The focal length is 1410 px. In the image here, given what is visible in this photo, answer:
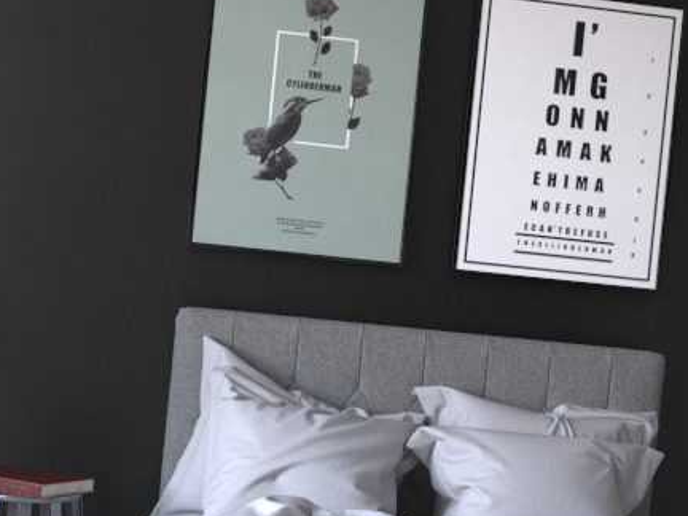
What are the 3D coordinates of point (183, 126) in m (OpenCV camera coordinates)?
(-0.58, -0.48, 5.21)

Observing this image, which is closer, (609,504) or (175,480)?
(609,504)

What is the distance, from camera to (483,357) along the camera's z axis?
200 inches

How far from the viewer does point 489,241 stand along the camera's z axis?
5218mm

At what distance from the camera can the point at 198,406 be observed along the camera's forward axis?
502cm

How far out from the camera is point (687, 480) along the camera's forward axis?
5287mm

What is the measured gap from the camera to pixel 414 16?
5.22 m

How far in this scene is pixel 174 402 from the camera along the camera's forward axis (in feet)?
16.5

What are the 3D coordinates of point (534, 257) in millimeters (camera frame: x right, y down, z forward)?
(708, -2, 5225)

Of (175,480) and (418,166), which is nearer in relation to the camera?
(175,480)

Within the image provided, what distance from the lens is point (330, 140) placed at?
5193 millimetres

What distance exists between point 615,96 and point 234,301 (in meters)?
1.61

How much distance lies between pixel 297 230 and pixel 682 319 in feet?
4.91

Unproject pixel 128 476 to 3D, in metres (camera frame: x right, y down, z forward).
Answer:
(-0.79, 0.80, 5.16)

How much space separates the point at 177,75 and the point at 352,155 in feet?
2.29

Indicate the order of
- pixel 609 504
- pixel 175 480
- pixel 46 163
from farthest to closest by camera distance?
pixel 46 163, pixel 175 480, pixel 609 504

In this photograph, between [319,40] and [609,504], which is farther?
[319,40]

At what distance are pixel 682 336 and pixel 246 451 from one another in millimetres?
1811

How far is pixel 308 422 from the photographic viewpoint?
15.1 feet

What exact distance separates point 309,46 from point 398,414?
1.38 meters

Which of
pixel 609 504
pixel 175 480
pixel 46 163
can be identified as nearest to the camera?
pixel 609 504

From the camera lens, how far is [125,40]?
5.21 m

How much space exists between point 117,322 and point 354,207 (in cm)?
96
